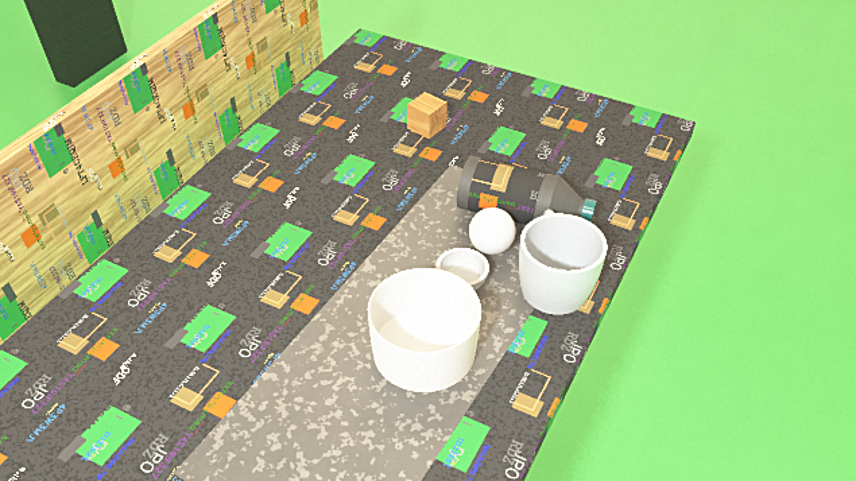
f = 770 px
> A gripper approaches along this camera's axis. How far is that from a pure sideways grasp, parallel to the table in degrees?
44°
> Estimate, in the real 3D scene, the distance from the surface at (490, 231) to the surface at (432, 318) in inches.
5.1 inches
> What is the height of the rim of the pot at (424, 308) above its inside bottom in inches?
2.5 inches
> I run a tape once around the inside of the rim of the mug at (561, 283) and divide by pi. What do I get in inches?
3.4 inches
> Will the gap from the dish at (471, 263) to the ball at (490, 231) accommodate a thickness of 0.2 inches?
Yes
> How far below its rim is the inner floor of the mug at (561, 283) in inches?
3.0 inches
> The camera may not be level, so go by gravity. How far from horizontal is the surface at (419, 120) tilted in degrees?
89°
